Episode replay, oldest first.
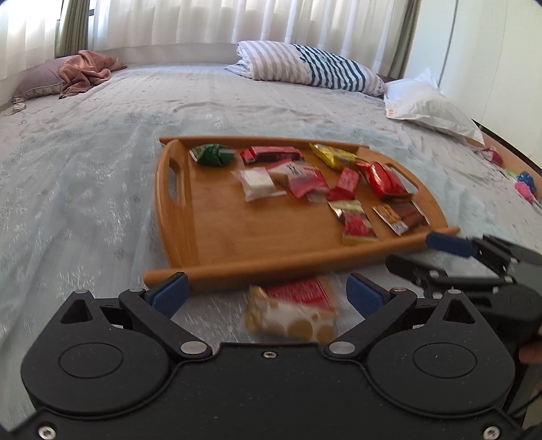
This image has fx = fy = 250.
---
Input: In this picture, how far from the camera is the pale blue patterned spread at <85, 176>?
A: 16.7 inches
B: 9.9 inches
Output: B
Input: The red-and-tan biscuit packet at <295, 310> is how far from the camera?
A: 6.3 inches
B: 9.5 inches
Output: A
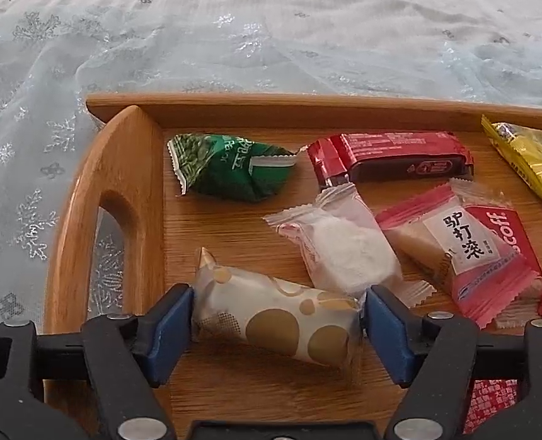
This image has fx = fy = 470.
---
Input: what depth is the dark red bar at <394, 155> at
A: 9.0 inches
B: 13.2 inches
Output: A
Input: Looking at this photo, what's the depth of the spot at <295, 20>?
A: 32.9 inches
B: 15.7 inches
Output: B
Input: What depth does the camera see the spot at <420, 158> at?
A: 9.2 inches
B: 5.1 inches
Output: A
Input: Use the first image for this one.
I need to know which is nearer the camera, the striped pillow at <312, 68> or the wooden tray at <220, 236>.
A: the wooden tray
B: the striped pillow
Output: A
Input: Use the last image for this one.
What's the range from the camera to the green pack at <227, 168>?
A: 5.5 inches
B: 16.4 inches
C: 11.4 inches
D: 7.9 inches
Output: D
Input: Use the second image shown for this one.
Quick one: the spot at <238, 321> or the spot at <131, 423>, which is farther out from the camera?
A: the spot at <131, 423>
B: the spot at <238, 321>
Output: B
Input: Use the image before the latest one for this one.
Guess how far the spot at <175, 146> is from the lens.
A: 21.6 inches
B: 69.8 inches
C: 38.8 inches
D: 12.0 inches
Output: D
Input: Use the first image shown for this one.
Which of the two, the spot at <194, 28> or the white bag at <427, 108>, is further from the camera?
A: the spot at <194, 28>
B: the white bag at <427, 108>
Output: A
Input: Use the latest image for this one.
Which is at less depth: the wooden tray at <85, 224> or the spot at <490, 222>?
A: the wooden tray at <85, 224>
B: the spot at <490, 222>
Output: A
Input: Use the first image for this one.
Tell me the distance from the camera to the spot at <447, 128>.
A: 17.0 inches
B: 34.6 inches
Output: B
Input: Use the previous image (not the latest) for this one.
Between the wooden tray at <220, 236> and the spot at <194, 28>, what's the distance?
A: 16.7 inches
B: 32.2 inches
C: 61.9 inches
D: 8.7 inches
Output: C
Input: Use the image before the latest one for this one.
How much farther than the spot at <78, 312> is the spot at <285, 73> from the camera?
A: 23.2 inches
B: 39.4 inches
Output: B
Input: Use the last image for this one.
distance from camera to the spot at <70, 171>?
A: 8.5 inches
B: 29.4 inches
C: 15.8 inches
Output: A
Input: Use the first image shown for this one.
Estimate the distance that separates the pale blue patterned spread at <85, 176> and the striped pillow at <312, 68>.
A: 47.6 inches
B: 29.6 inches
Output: A
